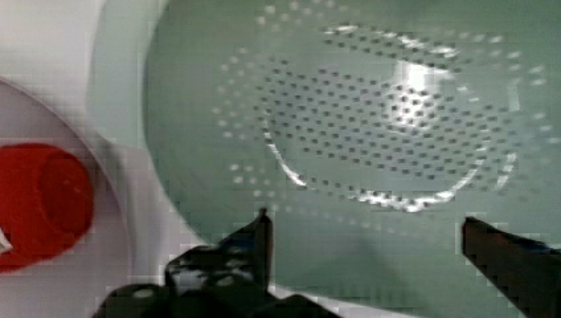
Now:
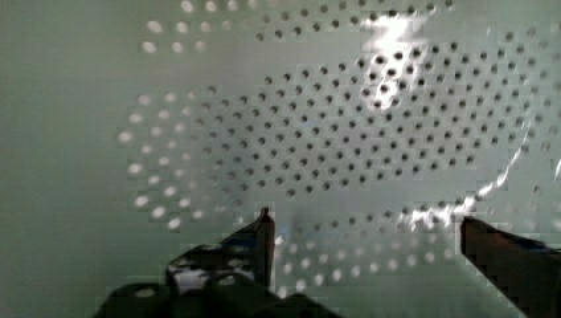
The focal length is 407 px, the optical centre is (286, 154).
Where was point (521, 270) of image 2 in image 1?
on the gripper
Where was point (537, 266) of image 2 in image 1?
on the gripper
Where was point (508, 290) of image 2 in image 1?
on the gripper
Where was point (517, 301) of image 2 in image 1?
on the gripper
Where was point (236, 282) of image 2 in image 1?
on the gripper
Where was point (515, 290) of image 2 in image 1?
on the gripper
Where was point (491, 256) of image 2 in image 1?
on the gripper
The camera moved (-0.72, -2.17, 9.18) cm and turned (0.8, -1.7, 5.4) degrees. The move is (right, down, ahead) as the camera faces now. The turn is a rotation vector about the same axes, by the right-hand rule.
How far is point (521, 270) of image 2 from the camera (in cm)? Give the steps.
Match in image 1: it moves with the camera, so can't triangulate
Depth: about 13.1 cm
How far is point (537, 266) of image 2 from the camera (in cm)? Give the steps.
Match in image 1: it moves with the camera, so can't triangulate
Depth: about 12.2 cm
